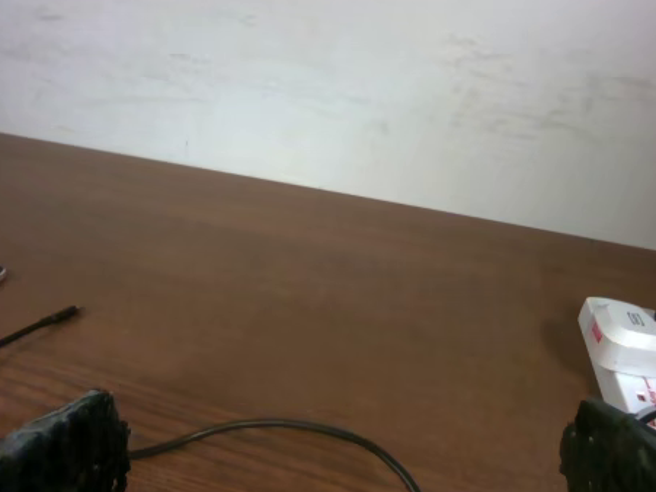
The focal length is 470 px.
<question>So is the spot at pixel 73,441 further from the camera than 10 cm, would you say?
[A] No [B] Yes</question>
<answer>A</answer>
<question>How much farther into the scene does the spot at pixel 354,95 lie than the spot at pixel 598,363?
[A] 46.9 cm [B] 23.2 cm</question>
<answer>B</answer>
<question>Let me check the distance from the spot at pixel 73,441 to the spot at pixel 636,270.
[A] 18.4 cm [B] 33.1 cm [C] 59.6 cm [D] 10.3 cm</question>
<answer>C</answer>
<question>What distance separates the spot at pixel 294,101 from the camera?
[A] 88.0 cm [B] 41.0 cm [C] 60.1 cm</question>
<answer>C</answer>
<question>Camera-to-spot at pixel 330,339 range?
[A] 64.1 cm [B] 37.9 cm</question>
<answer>B</answer>
